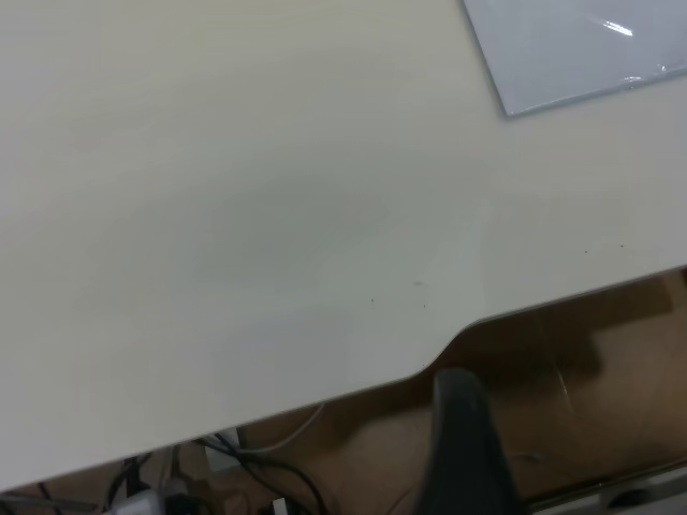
Q1. What's the camera depth reading for the spot at <483, 343>? (Unit: meters) Answer in JSON.
A1. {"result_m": 1.284}

Q2. Report the depth value at the spot at <149, 226>. (Unit: meters) Answer in JSON.
A2. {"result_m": 0.473}

Q3. From this vantage point, how far off is the spot at <403, 471>? (Unit: meters) Answer in JSON.
A3. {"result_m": 1.241}

Q4. In this image, is the spot at <41, 127> over 1 m away from the camera? Answer in JSON.
A4. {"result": false}

Q5. How far from the spot at <149, 226> is the spot at <403, 471>? (Unit: meters) Answer in JSON.
A5. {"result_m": 0.907}

Q6. What distance is there between the spot at <41, 127> and the spot at <483, 343>? (Unit: meters) Answer in JSON.
A6. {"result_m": 0.964}

